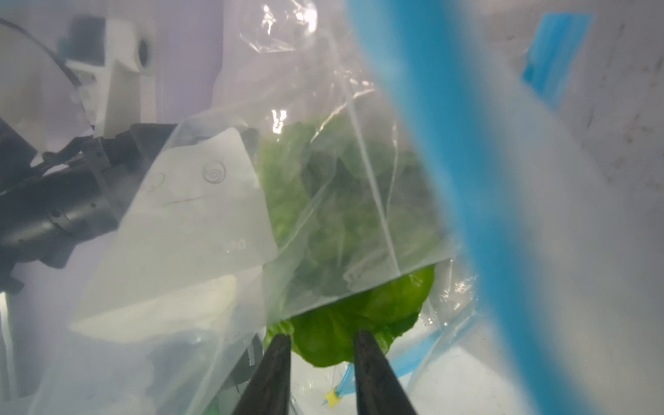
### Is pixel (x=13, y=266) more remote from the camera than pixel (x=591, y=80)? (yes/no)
yes

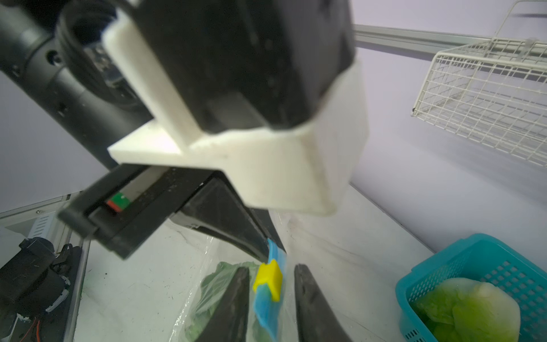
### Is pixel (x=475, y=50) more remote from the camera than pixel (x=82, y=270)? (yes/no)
no

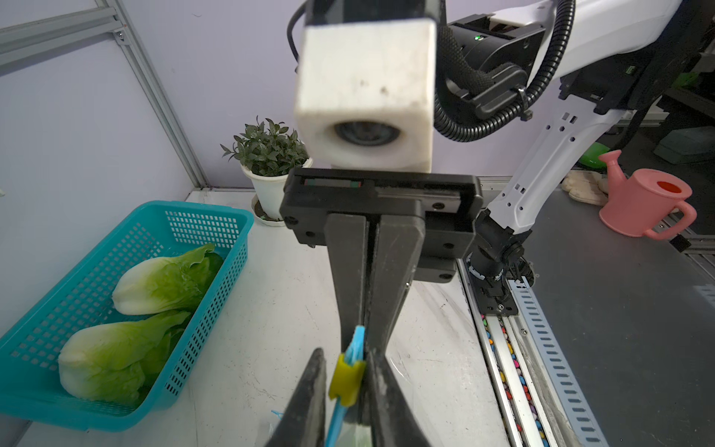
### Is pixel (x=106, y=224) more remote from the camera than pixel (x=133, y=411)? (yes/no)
yes

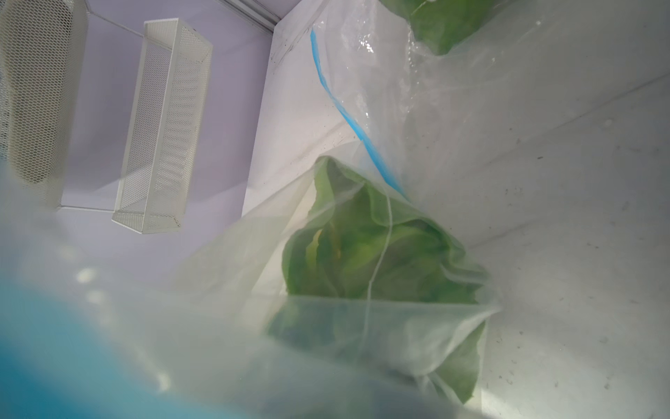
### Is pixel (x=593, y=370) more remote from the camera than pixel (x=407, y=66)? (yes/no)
no

